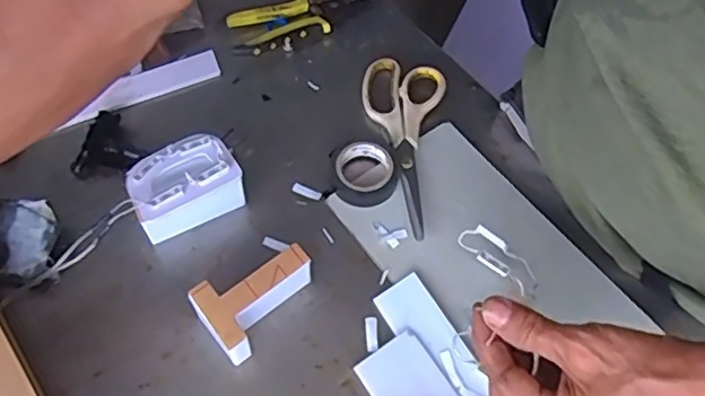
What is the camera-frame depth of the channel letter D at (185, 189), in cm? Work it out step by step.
Edge pixels: (134, 209), (238, 163)
Physical size parallel to the image plane ~ 9.3 cm
Size in pixels = sqrt((238 - 134)**2 + (209 - 163)**2) = 114 px
Focal length ~ 640 px
Distance from the camera = focal length * physical size / size in pixels = 640 * 9.3 / 114 = 52.2 cm
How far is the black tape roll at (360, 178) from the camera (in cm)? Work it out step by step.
Edge pixels: (363, 141), (363, 207)
Physical size parallel to the image plane ~ 5.7 cm
Size in pixels = 207 - 141 = 66 px
Distance from the camera = focal length * physical size / size in pixels = 640 * 5.7 / 66 = 55.3 cm
